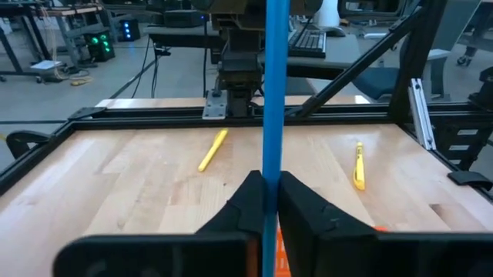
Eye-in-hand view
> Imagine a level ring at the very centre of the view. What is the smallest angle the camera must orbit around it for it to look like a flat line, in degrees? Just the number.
32
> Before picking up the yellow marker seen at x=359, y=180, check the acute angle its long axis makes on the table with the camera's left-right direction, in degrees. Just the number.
69
